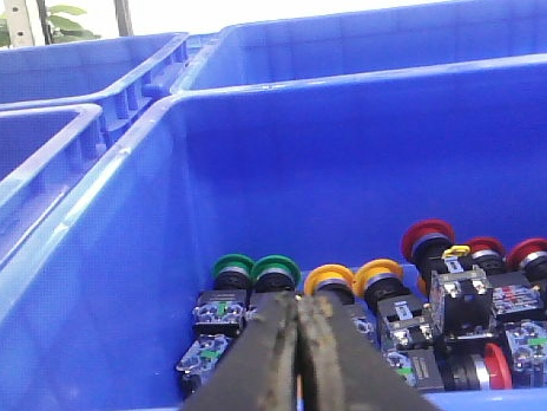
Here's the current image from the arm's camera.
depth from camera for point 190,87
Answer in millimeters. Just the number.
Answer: 479
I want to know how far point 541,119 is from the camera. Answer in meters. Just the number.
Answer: 0.411
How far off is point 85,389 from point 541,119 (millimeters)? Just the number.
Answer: 344
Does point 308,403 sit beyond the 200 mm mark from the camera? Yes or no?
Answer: no
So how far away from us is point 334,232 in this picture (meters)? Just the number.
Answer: 0.458
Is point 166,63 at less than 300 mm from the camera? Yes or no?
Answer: no
